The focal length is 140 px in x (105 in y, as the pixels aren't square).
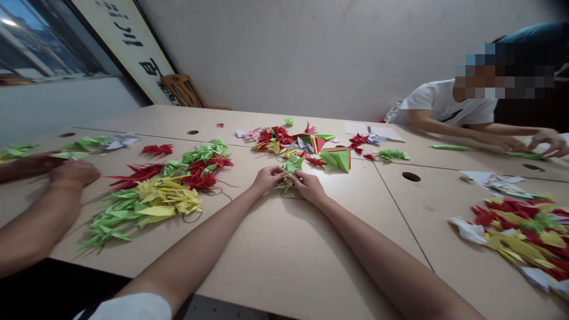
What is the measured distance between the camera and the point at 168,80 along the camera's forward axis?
5.420 ft

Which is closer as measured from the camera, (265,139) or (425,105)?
(265,139)

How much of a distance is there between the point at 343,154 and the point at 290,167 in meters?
0.209

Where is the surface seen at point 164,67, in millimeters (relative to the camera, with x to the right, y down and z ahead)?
(-1312, -1399, 1592)

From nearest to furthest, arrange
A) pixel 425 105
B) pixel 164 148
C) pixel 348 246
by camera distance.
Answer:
1. pixel 348 246
2. pixel 164 148
3. pixel 425 105

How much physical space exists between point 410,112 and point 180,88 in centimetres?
245.9

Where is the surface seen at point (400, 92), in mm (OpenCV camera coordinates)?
(1448, -1082, 1670)

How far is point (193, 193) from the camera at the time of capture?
37.1cm

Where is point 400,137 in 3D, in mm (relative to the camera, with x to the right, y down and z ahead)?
(656, -169, 763)

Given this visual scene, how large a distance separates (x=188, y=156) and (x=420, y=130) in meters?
1.206

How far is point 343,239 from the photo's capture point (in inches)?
11.36

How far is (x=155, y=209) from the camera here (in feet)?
1.069

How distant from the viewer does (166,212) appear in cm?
32.8

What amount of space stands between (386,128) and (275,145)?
0.746 meters

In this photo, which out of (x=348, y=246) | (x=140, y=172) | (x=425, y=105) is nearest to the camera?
(x=348, y=246)

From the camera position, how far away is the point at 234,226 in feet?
0.975

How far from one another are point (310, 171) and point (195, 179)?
14.46 inches

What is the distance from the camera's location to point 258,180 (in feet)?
1.191

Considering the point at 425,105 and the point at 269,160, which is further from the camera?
the point at 425,105

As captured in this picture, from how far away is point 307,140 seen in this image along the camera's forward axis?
1.990 feet

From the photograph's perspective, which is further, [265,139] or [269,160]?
[265,139]

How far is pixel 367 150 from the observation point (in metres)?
0.616

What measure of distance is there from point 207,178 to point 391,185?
1.889 ft
